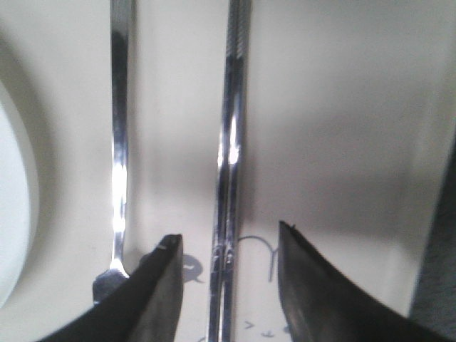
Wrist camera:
Prompt: If the hand keeps moving straight where it points, how far until the fingertips are level with the round white plate located at [18, 170]?
Response: 5 centimeters

Prompt: Looking at the image, how far left or right of the fingertips is the round white plate located at [18, 170]?
Response: left 10 centimeters

Prompt: For the gripper to line up with the round white plate located at [18, 170], what vertical move in the end effector's frame is needed?
Response: up 1 centimeter

